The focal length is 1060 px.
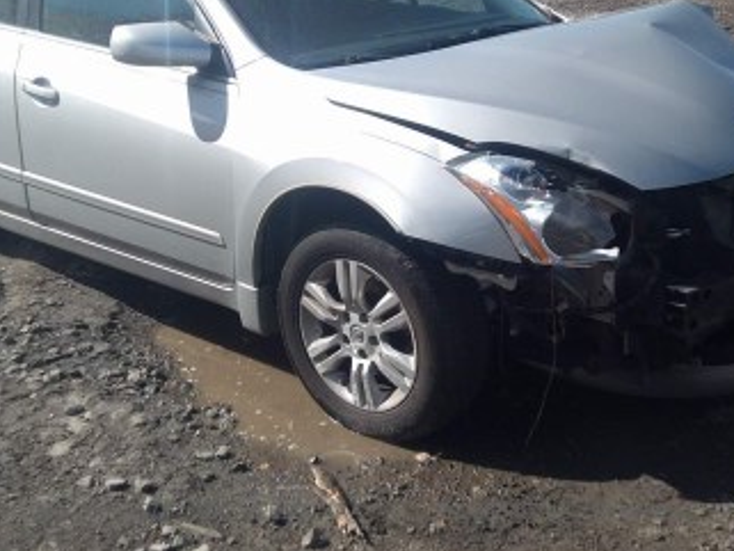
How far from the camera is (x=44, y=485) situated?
11.4 ft

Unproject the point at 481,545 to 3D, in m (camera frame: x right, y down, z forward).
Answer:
(0.33, 0.78, 3.11)

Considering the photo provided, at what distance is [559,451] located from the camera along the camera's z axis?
141 inches

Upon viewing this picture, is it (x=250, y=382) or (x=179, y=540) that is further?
(x=250, y=382)

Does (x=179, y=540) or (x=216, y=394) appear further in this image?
(x=216, y=394)

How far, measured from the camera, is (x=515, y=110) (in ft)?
10.9

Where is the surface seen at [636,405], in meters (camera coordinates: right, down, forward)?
(0.98, 0.47, 3.86)

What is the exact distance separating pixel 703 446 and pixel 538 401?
24.5 inches

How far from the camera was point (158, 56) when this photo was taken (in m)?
3.73

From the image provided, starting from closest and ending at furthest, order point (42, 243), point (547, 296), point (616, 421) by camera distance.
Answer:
point (547, 296) → point (616, 421) → point (42, 243)

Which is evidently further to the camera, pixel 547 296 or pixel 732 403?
pixel 732 403

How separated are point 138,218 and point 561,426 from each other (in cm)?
180

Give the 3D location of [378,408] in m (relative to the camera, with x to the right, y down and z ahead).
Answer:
(0.04, 0.45, 3.61)

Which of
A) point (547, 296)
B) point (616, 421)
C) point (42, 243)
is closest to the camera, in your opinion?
point (547, 296)

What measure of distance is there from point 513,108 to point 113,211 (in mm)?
1759

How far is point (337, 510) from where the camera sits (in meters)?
3.30

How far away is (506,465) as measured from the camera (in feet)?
11.5

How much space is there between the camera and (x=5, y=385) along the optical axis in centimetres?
415

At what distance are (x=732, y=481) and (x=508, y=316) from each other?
35.1 inches

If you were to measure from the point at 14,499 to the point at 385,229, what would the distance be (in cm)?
145

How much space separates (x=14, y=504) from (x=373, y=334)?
124 centimetres

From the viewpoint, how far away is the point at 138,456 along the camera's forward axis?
11.9 feet

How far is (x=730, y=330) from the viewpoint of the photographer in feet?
11.5
